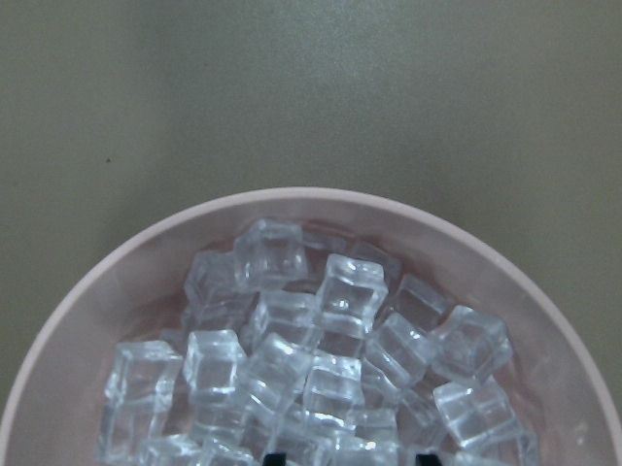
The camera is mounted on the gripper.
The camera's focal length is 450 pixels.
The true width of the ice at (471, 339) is 1.2 in.
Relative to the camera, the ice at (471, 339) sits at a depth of 6.8 in.
